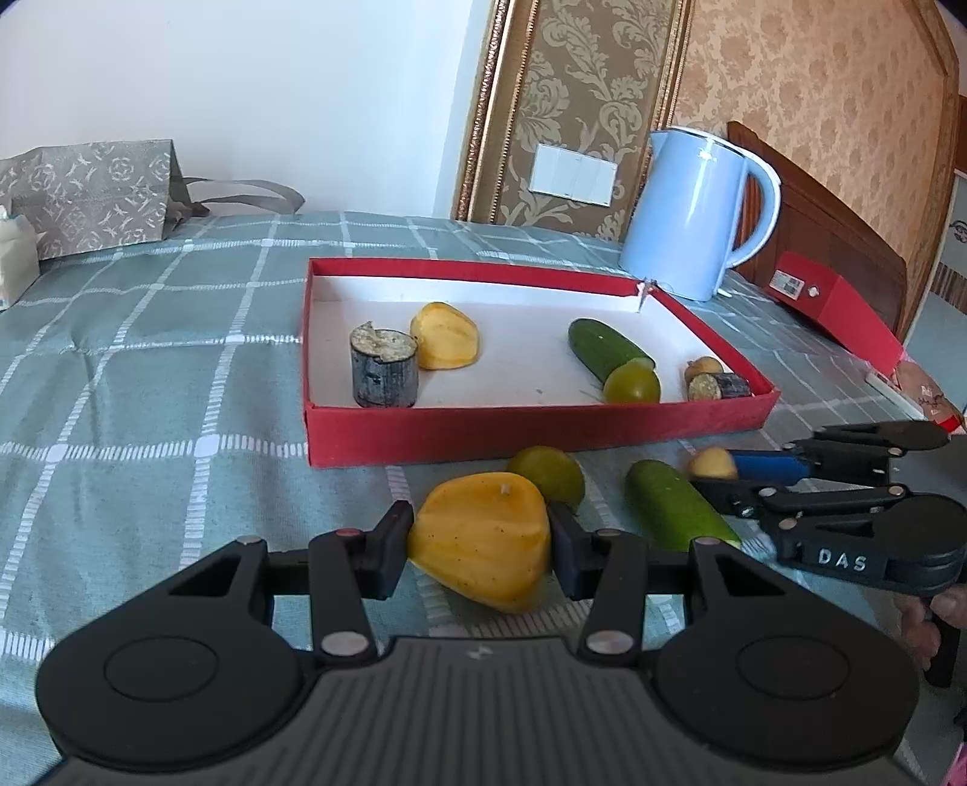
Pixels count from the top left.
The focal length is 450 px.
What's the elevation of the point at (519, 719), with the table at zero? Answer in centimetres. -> Its height is 8.5 cm.
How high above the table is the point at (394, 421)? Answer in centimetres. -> Its height is 2.7 cm.
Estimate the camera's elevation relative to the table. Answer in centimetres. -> The camera is at 14.2 cm.
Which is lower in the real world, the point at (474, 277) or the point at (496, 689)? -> It's the point at (474, 277).
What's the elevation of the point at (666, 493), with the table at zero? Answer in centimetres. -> Its height is 2.4 cm.
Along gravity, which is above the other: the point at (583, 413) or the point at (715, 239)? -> It's the point at (715, 239).
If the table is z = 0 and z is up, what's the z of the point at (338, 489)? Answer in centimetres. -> It's 0.0 cm up.
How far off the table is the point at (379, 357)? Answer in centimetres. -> Its height is 3.2 cm.
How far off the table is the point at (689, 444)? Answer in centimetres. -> Its height is 0.0 cm.
